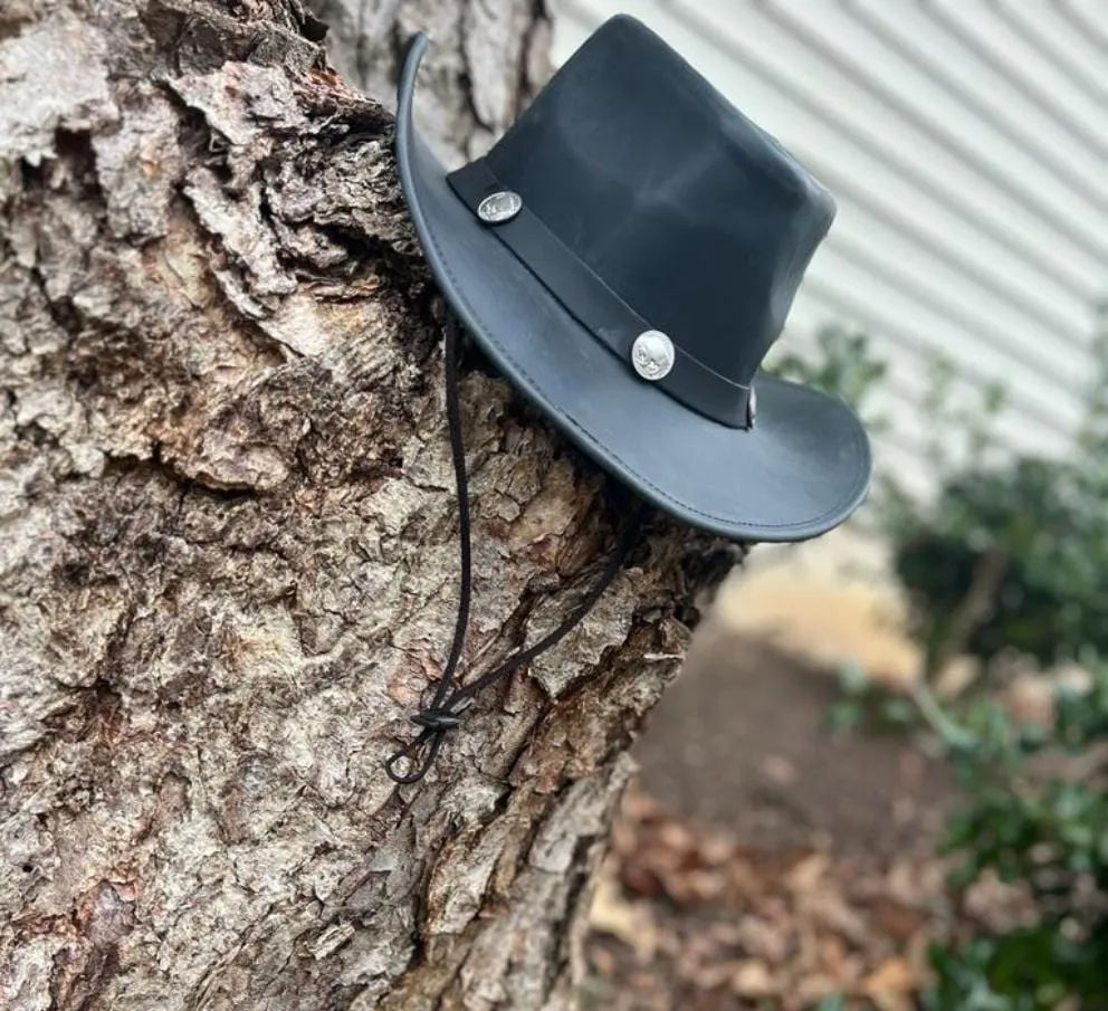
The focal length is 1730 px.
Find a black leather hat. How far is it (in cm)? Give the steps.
Location: (647, 284)
Edge pixels: (423, 38), (812, 534)
Size in the image = √((812 − 423)² + (534 − 38)²) = 630 px
Physical size ≈ 33.1 cm
Depth = focal length × physical size / size in the image = 1730 × 33.1 / 630 = 90.9 cm
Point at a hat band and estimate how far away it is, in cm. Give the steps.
Location: (599, 302)
Edge pixels: (451, 172), (748, 427)
Size in the image = √((748 − 451)² + (427 − 172)²) = 391 px
Physical size ≈ 20.6 cm
Depth = focal length × physical size / size in the image = 1730 × 20.6 / 391 = 91.1 cm
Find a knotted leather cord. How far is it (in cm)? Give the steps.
Location: (445, 687)
Edge pixels: (421, 778), (455, 318)
Size in the image = √((455 − 421)² + (778 − 318)²) = 461 px
Physical size ≈ 24.7 cm
Depth = focal length × physical size / size in the image = 1730 × 24.7 / 461 = 92.7 cm
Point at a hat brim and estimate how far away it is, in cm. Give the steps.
Location: (620, 406)
Edge pixels: (397, 155), (825, 531)
Size in the image = √((825 − 397)² + (531 − 155)²) = 570 px
Physical size ≈ 29.5 cm
Depth = focal length × physical size / size in the image = 1730 × 29.5 / 570 = 89.5 cm
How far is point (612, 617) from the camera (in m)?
0.949
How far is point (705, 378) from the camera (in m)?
0.932
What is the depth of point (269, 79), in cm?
88.7
